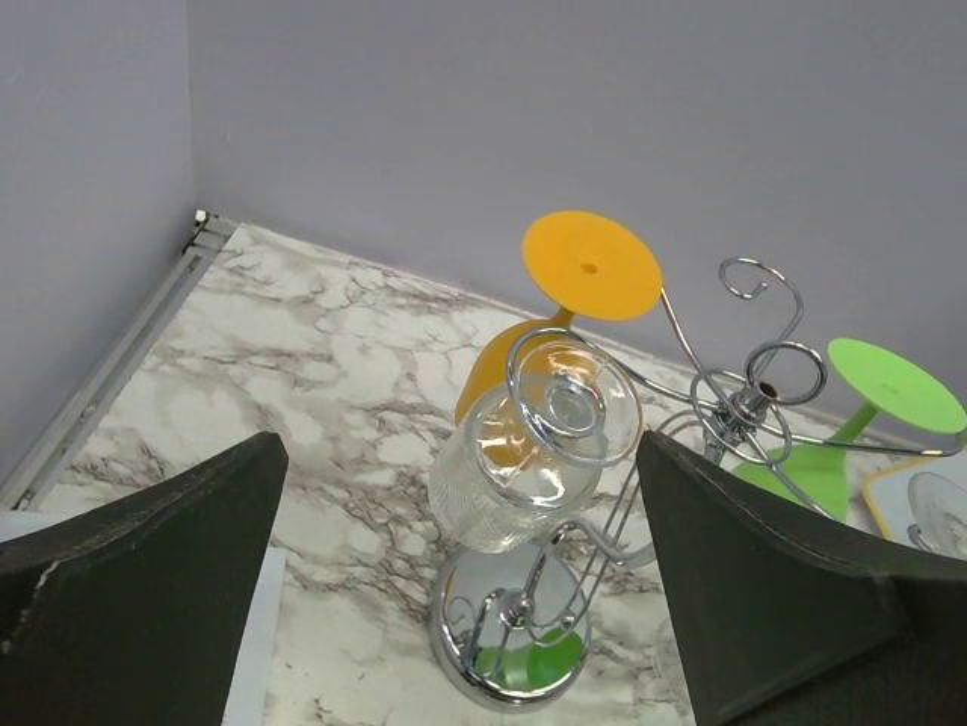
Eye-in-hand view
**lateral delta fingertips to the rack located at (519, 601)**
About 32 mm to the right.

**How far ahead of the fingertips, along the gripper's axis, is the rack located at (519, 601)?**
Close to 87 mm.

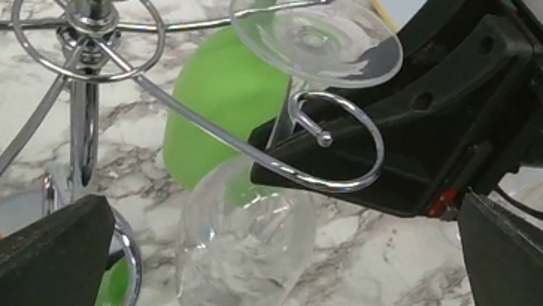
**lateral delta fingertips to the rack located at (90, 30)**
About 78 mm to the left.

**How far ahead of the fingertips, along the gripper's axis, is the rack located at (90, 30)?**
Close to 91 mm.

